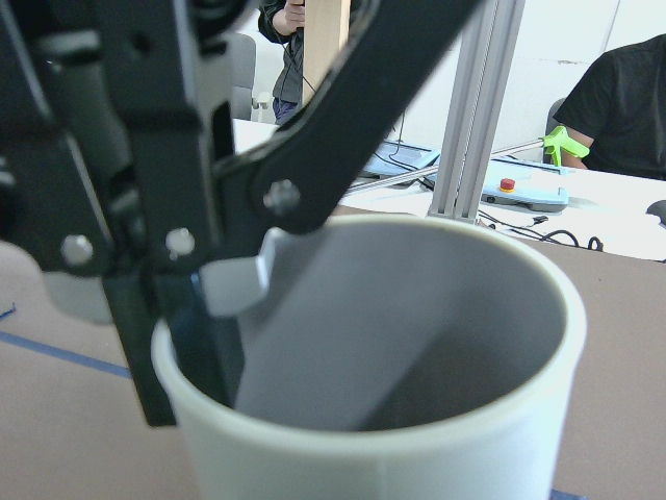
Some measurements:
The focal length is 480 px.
Question: How far off is the surface at x=269, y=440 from the surface at x=44, y=247 (centimetres)?
Answer: 6.3

Question: depth check: the surface at x=44, y=247 beyond the surface at x=376, y=316? Return a boolean.
Answer: false

Question: How far away does the surface at x=269, y=440 sit from the point where this was shot (centimetres)?
Answer: 7.9

